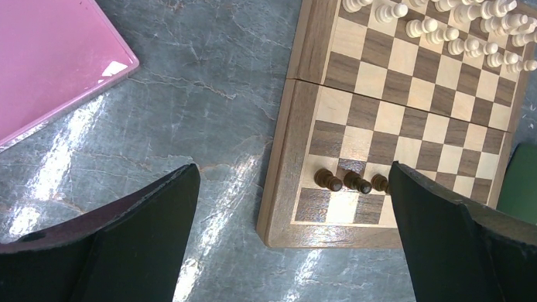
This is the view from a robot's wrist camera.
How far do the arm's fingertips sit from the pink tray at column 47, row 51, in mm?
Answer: 191mm
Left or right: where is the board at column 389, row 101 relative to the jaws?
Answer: right
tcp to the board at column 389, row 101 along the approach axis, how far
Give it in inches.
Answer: 5.4in
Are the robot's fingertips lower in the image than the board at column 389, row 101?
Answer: yes
